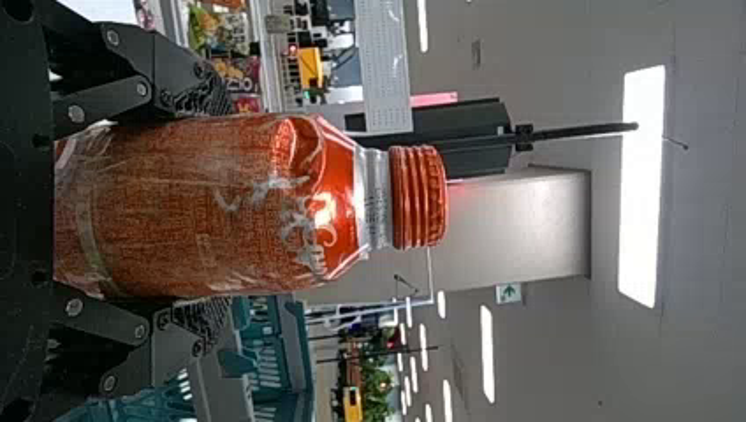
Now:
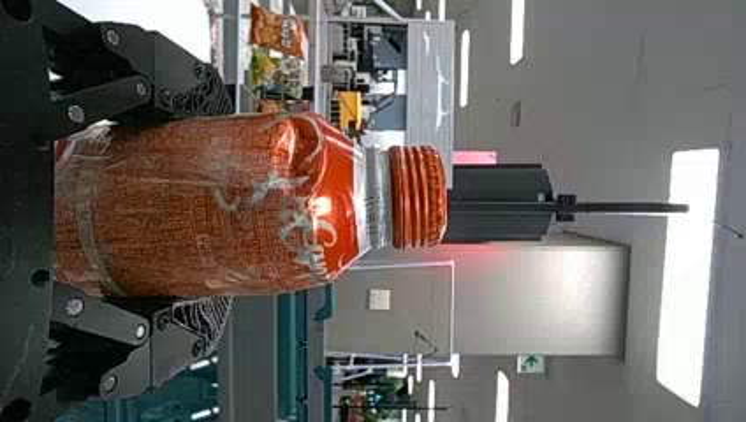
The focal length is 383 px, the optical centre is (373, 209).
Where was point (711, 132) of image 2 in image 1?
[658, 50]
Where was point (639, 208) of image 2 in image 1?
[594, 130]
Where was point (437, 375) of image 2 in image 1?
[425, 315]
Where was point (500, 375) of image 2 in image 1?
[483, 309]
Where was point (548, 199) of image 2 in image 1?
[507, 131]
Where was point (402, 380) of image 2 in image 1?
[394, 329]
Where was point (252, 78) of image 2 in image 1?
[193, 36]
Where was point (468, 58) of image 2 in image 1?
[424, 0]
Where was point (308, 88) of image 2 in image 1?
[255, 43]
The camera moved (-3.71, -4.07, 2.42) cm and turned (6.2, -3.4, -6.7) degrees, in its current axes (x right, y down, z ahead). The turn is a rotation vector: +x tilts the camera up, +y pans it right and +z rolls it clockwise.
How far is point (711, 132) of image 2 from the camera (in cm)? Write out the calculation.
Match in image 1: (658, 50)
Lens distortion: small
With the camera's turn undone = (658, 50) rotated by (-6.2, 3.4, 6.7) degrees = (699, 126)
Disparity in x = 699 - 711 = -12 px
Pixels from centre = 699 - 373 = 326 px
Depth = (focal length · move right - pixels from centre · move ahead) / disparity = (383 · (-3.71) - 326 · 2.42) / (-12) = (-1420.93 - 788.92) / (-12) = -2209.85 / (-12) = 184.2 cm
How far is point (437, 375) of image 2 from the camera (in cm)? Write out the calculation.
Match in image 1: (425, 315)
Lens distortion: small
With the camera's turn undone = (425, 315) rotated by (-6.2, 3.4, 6.7) degrees = (435, 369)
Disparity in y = 369 - 375 = -6 px, too small to triangulate
Estimated depth ≈ 641.9 cm
